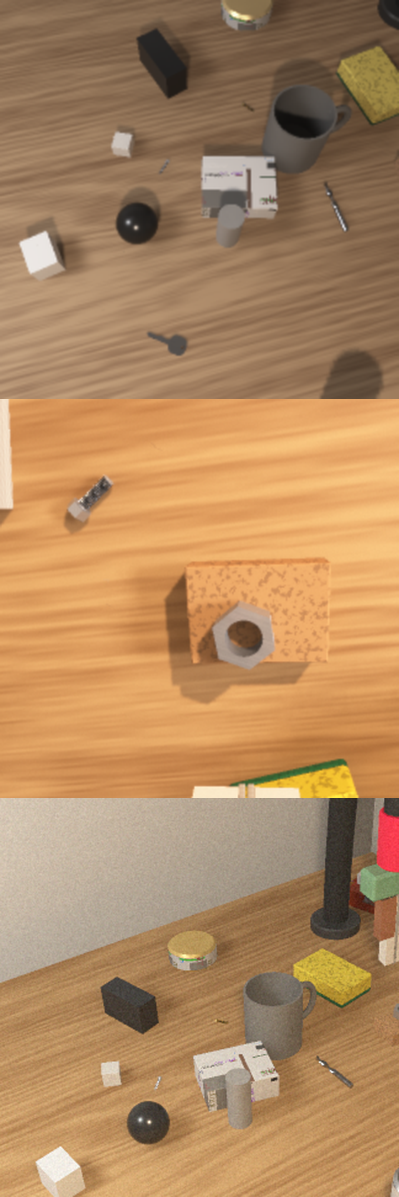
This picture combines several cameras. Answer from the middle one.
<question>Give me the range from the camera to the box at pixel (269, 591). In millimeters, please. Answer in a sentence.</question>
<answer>Relative to the camera, the box at pixel (269, 591) sits at a depth of 194 millimeters.</answer>
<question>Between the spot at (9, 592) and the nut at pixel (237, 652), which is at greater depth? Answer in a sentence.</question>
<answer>In terms of distance to the camera, between the spot at (9, 592) and the nut at pixel (237, 652) the larger belongs to the spot at (9, 592).</answer>
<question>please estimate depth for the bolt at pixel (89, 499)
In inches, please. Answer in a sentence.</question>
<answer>The distance from the camera to the bolt at pixel (89, 499) is 8.5 inches.</answer>
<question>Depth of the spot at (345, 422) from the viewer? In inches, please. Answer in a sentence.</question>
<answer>The spot at (345, 422) has a depth from the camera of 7.8 inches.</answer>
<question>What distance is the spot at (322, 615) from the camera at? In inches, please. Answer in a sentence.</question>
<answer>The spot at (322, 615) sits 7.6 inches from the camera.</answer>
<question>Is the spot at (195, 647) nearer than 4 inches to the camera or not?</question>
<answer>no</answer>
